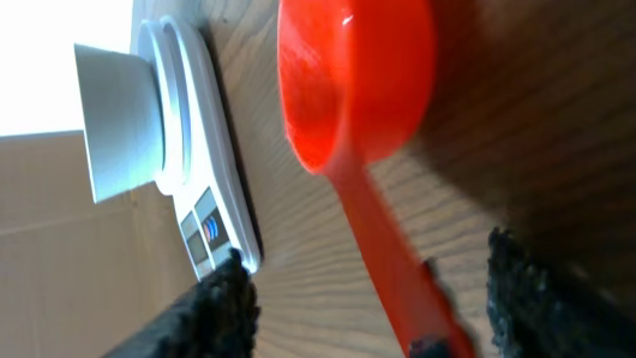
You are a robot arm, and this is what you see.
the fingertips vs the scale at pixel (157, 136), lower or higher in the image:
Lower.
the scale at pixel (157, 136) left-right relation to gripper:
Left.
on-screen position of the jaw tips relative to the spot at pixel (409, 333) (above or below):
Above.
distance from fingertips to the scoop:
0.06 metres.
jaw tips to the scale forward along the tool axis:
0.18 metres.
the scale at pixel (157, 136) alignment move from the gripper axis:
Left 0.14 metres; down 0.04 metres.
